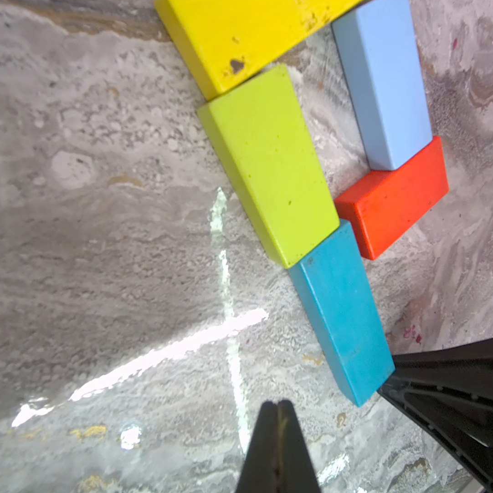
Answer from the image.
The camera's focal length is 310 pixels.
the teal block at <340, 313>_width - 3.1 cm
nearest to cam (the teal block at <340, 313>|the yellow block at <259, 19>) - The yellow block
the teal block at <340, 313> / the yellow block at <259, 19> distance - 10.7 cm
